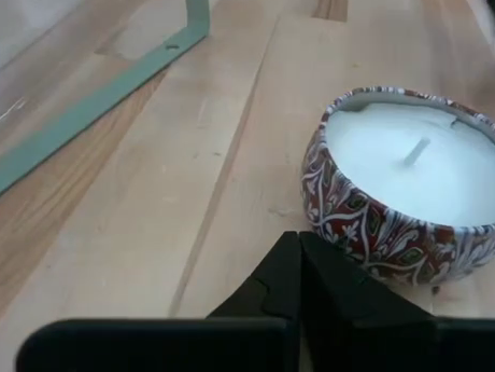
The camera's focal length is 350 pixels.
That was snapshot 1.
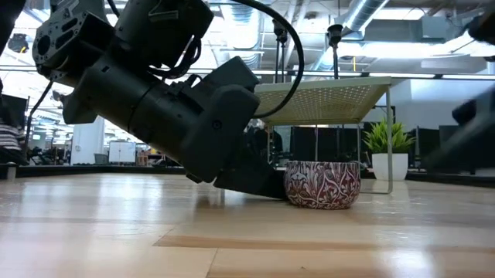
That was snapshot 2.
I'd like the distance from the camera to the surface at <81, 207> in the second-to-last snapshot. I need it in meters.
0.141 m
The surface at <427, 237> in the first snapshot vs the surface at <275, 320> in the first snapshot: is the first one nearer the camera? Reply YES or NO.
NO
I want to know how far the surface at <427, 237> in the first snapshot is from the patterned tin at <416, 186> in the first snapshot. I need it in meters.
0.020 m
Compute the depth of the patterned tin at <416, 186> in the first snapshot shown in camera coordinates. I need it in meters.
0.104 m
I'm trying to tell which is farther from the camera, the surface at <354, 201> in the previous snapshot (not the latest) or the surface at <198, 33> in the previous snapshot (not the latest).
The surface at <198, 33> in the previous snapshot (not the latest)
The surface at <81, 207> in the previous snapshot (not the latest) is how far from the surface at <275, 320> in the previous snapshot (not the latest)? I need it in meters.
0.126 m
